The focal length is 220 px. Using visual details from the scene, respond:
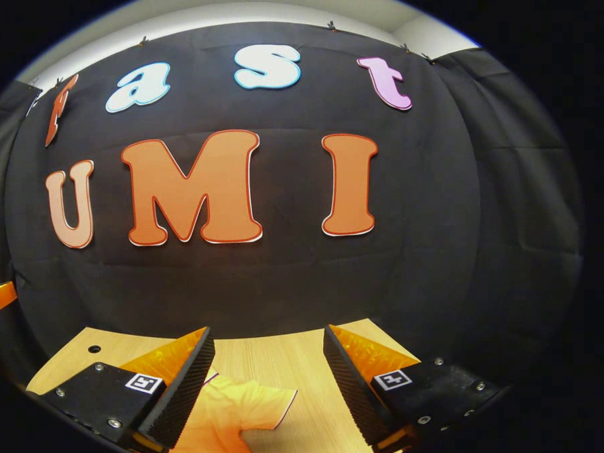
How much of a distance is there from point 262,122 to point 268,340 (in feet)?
2.440

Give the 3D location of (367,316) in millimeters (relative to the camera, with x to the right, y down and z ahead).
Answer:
(262, 379, 731)

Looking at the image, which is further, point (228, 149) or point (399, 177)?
point (399, 177)

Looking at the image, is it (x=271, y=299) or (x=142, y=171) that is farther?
(x=271, y=299)

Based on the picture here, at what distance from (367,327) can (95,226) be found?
0.972 meters

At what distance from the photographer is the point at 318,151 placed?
556mm

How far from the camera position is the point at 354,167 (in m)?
0.586

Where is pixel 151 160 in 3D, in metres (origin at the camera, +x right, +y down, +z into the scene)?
(-0.376, -0.203, 0.430)

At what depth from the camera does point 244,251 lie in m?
0.549

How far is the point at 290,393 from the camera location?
363 millimetres

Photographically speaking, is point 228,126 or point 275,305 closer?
point 228,126

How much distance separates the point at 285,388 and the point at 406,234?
64.1 cm

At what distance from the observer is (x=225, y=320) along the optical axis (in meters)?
0.584

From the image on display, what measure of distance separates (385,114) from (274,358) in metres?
0.948

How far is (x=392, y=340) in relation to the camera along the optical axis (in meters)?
0.565

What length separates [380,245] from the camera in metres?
0.664

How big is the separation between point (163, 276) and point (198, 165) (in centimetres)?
36.3

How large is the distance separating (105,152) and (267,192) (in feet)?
1.644

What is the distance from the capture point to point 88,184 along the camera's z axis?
1.243ft

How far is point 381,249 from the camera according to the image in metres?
0.669

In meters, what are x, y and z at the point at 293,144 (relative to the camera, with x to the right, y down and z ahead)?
(-0.014, -0.246, 0.534)
